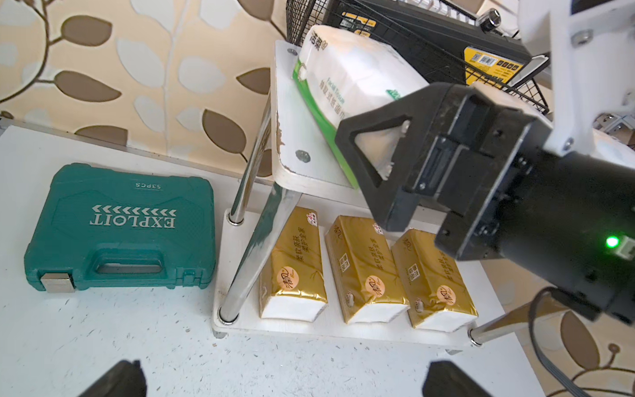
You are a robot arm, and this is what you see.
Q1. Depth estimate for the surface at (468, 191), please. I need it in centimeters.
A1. 15.4

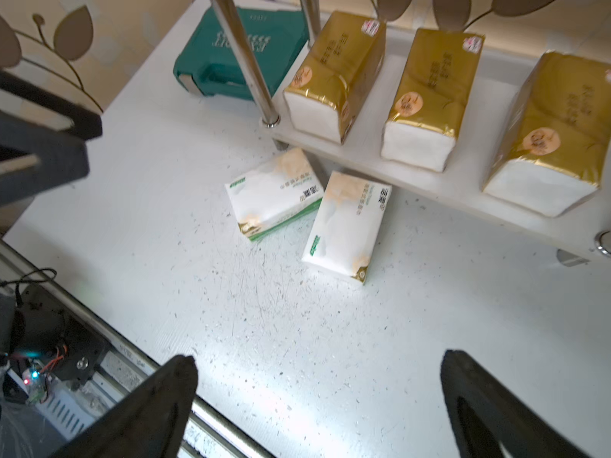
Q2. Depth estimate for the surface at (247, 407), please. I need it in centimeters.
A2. 35.8

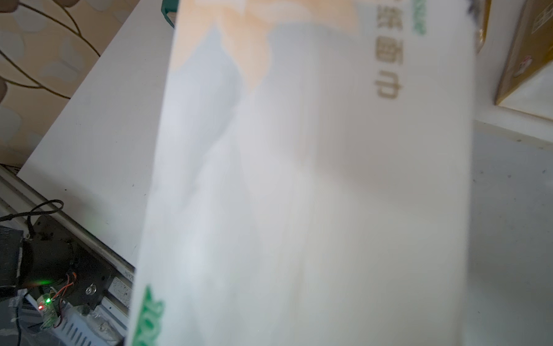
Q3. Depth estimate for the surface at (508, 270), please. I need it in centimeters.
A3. 26.4

